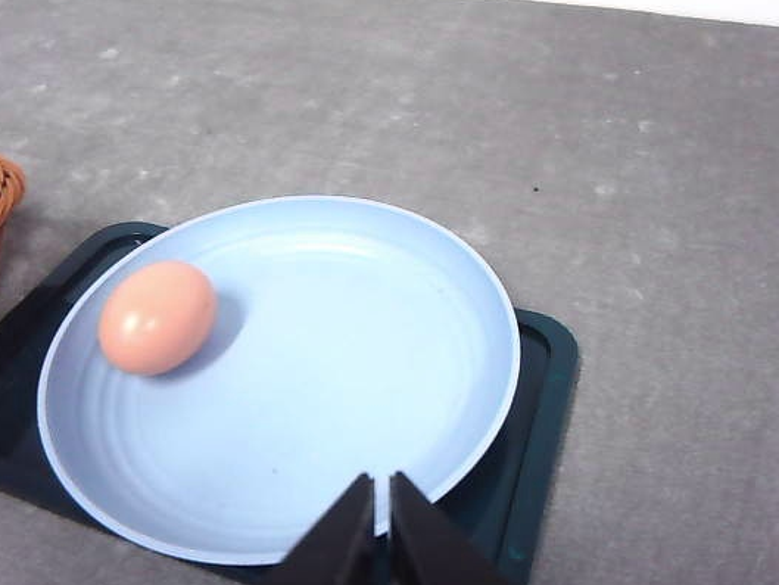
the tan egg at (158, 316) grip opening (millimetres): 56
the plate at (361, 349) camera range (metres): 0.305
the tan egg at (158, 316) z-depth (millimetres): 280
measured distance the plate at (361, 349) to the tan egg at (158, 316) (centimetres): 9.0
